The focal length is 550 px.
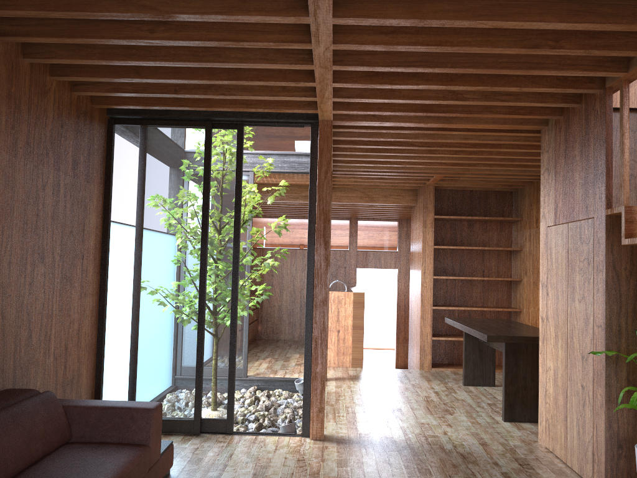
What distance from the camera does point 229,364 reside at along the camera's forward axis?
4.01 meters

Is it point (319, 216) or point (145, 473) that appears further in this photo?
point (319, 216)

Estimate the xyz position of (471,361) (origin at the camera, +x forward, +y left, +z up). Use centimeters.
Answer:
(593, -155, -128)

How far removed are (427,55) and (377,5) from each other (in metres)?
0.64

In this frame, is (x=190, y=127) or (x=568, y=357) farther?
(x=190, y=127)

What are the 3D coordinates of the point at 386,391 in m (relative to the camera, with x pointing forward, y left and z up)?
(5.54, -0.59, -1.50)

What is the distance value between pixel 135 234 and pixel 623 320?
3243mm

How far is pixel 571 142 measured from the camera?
11.8 ft

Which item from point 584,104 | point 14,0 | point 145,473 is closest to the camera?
point 14,0

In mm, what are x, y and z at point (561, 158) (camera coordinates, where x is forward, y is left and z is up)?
(3747, -1589, 569)

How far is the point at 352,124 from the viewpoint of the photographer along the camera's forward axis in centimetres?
411

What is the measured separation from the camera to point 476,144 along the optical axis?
4.80 metres

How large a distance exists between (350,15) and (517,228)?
534 cm

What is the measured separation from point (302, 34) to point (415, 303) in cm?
508

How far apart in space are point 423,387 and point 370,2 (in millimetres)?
4346

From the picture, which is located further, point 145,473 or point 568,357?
point 568,357

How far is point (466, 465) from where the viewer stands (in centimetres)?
349

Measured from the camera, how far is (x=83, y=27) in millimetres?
2674

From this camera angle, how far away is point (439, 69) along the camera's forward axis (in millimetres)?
2945

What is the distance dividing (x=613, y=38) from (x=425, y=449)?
2.73m

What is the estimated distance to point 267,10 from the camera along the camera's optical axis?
238 centimetres

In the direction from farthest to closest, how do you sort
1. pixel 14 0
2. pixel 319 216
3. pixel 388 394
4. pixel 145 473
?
pixel 388 394 > pixel 319 216 > pixel 145 473 > pixel 14 0

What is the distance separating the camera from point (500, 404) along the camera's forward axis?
201 inches
